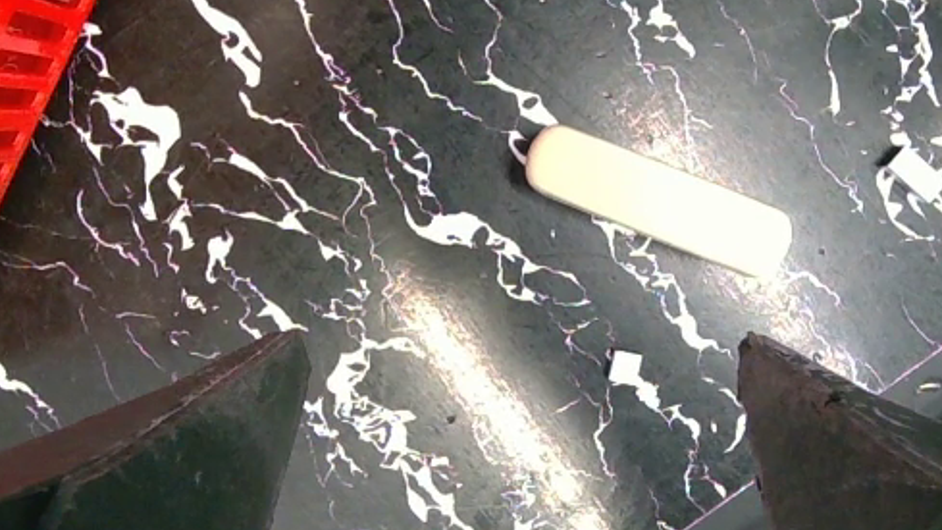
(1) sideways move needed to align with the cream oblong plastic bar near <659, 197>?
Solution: I'd say 5.1 cm to the right.
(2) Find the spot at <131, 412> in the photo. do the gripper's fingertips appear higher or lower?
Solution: The gripper's fingertips are higher in the photo.
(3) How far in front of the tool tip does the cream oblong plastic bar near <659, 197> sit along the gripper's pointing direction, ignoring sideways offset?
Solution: 11.8 cm from the fingertips.
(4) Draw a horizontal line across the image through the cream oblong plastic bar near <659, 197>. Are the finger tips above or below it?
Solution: The finger tips appear below the cream oblong plastic bar near <659, 197> in the image.
